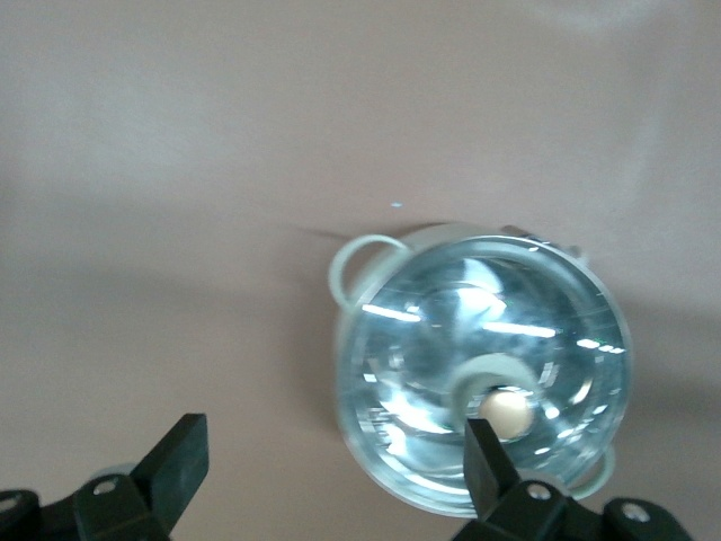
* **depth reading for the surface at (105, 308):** 18.7 inches
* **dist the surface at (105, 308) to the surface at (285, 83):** 12.2 inches
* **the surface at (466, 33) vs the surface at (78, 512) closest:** the surface at (78, 512)
